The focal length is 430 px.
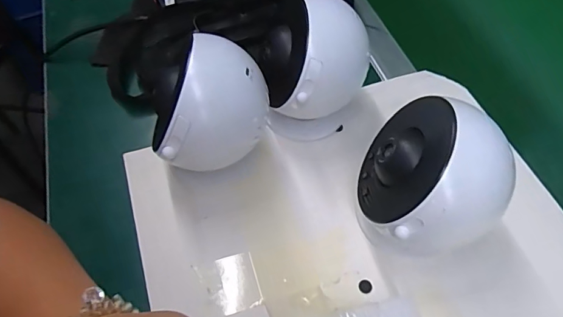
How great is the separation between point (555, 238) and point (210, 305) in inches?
10.96

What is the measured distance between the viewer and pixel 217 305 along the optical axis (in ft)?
1.080

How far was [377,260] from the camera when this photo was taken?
1.148 ft

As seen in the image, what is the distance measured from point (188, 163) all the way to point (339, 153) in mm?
146

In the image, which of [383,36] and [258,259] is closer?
[258,259]

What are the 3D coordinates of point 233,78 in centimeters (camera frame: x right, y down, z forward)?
(-3.6, -6.0, 32.2)

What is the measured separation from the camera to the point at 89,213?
408mm

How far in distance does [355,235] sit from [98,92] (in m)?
0.311

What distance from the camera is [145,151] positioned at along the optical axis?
16.14 inches

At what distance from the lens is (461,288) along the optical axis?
0.334 m

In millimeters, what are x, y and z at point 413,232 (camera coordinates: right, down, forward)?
(84, 47, 278)

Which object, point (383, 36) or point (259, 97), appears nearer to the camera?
point (259, 97)

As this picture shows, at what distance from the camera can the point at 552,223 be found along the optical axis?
352mm

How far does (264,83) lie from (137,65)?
199 millimetres

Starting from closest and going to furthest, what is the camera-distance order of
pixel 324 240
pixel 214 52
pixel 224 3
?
pixel 214 52, pixel 324 240, pixel 224 3

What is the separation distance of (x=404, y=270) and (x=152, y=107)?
0.286m

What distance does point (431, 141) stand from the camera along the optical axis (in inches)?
11.46

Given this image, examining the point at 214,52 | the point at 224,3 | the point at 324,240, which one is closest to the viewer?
the point at 214,52

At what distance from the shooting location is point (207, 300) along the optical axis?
1.090 ft

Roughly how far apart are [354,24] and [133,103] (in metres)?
0.240

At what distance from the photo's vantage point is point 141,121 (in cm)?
43.6

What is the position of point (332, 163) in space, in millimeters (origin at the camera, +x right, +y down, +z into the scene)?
(48, 4, 406)

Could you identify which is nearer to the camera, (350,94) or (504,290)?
(504,290)
